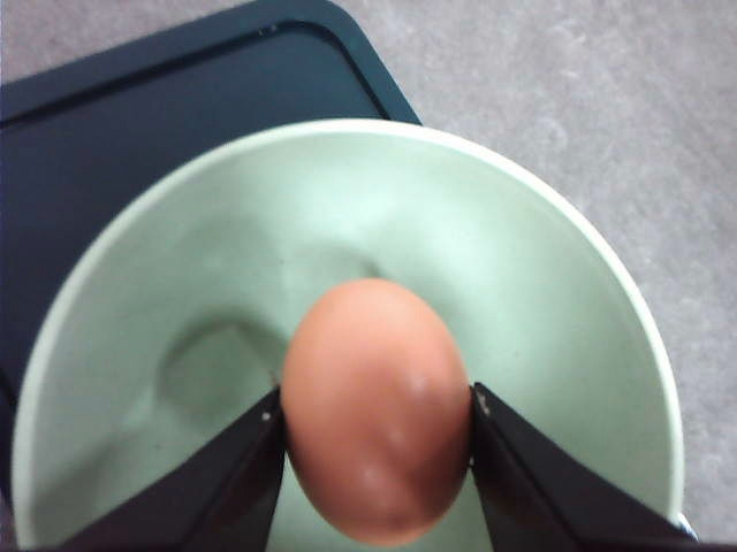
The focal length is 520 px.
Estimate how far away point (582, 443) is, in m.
0.130
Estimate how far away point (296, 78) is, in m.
0.192
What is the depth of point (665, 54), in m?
0.235
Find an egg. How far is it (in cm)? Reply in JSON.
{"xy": [377, 391], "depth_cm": 9.8}
